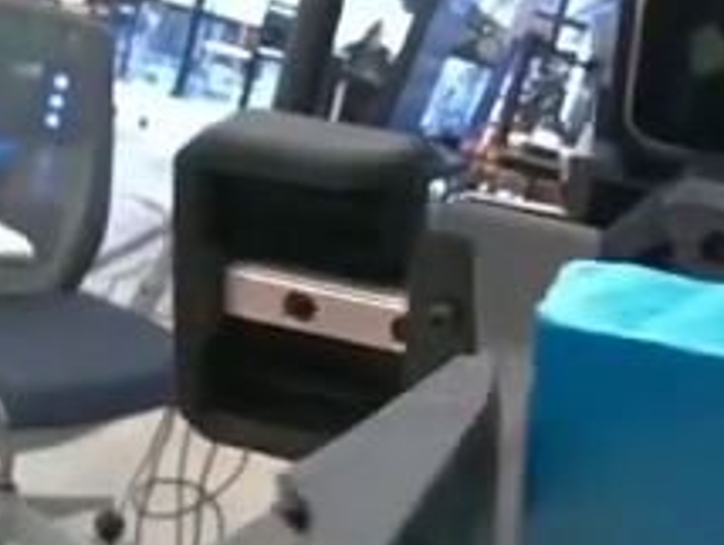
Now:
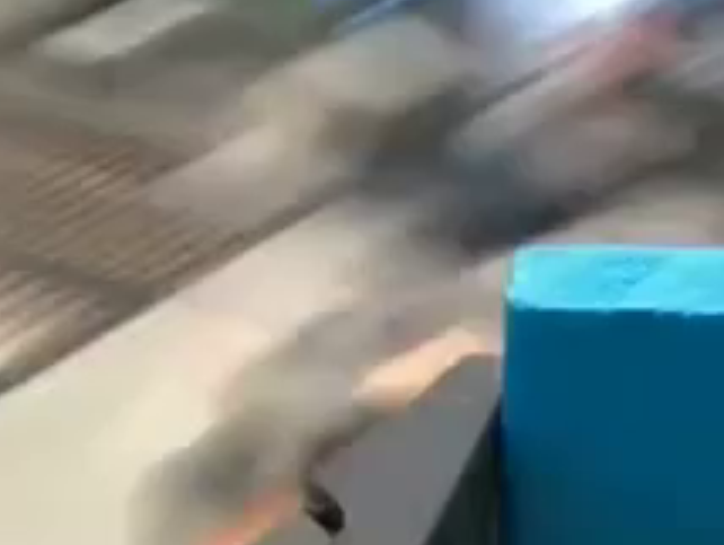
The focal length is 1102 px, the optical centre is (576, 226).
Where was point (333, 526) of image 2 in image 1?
on the gripper
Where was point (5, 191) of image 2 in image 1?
out of view
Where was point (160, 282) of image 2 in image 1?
out of view
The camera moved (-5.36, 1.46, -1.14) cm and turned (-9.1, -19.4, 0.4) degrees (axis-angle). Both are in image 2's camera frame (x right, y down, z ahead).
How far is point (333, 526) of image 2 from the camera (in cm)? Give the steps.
In image 1: it moves with the camera, so can't triangulate
Depth by eye ≈ 7.0 cm
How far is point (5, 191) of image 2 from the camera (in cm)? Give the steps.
In image 1: out of view, so can't triangulate
Depth by eye ≈ 283.6 cm
